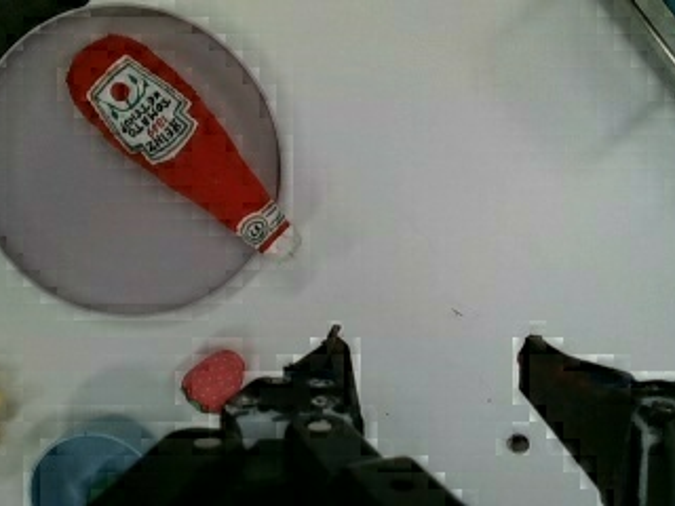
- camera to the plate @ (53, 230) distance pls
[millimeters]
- 516 millimetres
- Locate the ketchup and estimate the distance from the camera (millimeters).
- (171, 144), 484 millimetres
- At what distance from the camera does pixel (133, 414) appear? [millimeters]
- 525 millimetres
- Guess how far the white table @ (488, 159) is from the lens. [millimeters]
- 544 millimetres
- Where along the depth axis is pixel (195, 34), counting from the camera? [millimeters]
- 507 millimetres
